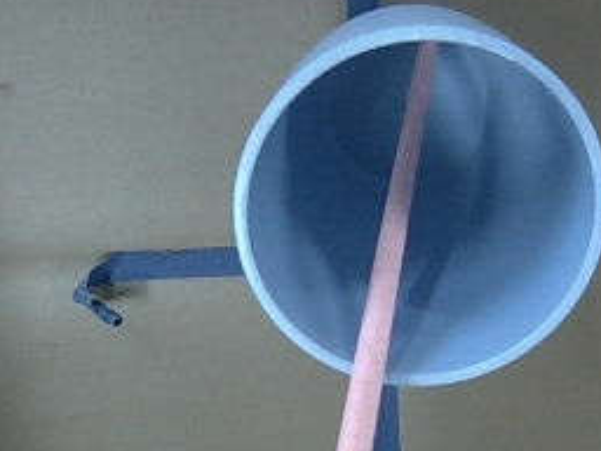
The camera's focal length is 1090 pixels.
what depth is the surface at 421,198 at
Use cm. 32.9 centimeters
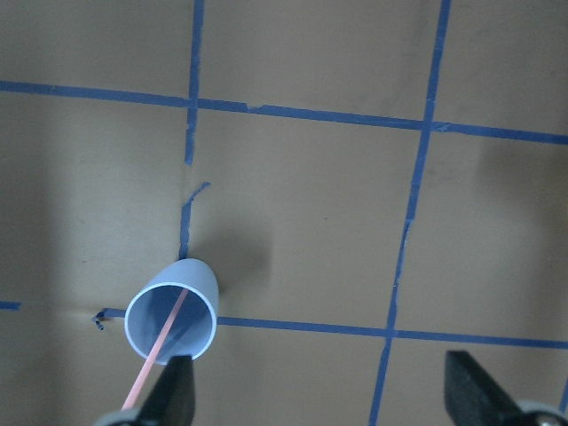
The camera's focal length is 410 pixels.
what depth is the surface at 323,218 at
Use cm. 45.4 centimeters
